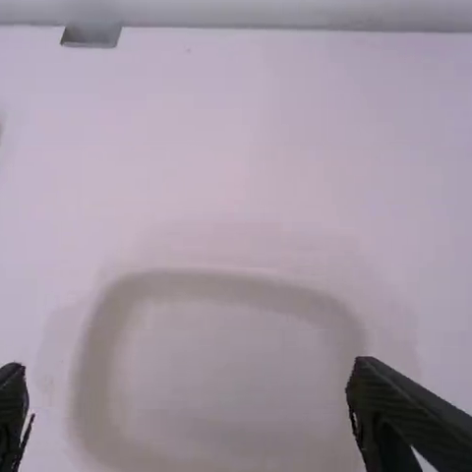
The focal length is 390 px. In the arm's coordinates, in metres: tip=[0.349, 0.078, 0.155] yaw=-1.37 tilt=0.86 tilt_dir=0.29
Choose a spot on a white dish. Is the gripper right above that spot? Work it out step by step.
White dish: pixel (216, 364)
Spot straight below the gripper: (220, 395)
Gap right in the image ≈ -0.001 m
Gap up in the image ≈ 0.021 m
Image right, in the arm's axes = (cos(yaw), sin(yaw)) = (cos(-1.37), sin(-1.37)) = (0.199, -0.980)
Image up, in the arm's axes = (-sin(yaw), cos(yaw)) = (0.980, 0.199)
Move = gap right × image right + gap up × image up = -0.001 × (0.199, -0.980) + 0.021 × (0.980, 0.199) = (0.020, 0.005) m
New position = tip + move = (0.349, 0.078) + (0.020, 0.005) = (0.369, 0.083) m
Length of the move = √(0.020² + 0.005²) = 0.021 m
Lined up (within 0.02 m)? 0.021 ≥ 0.02, so no
